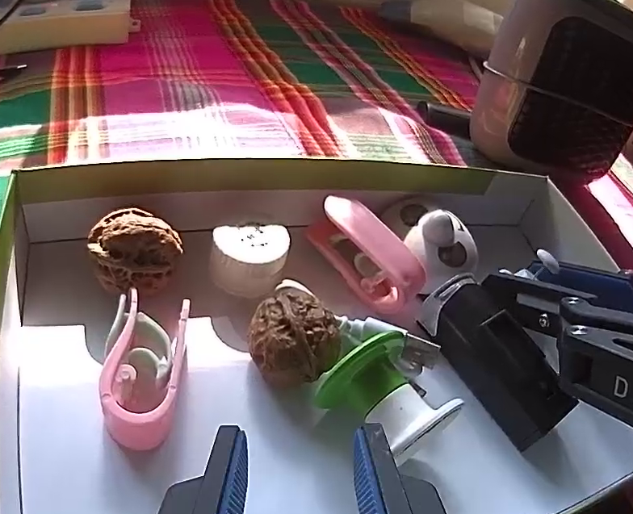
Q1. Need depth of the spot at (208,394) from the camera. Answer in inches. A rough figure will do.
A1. 6 inches

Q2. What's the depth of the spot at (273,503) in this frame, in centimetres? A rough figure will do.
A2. 13 centimetres

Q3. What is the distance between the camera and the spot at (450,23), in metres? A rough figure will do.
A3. 0.44 metres

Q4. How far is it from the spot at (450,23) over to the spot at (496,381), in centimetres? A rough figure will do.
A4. 40 centimetres

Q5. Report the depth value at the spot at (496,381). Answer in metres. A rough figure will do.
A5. 0.16 metres

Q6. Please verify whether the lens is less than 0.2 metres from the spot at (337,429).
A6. yes

